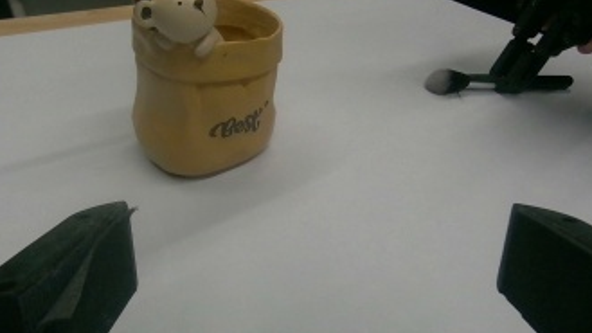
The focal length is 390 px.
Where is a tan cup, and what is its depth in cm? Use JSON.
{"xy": [204, 105], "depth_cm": 19.3}
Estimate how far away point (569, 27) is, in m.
0.294
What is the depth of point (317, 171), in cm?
24.2
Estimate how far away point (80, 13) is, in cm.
43.1
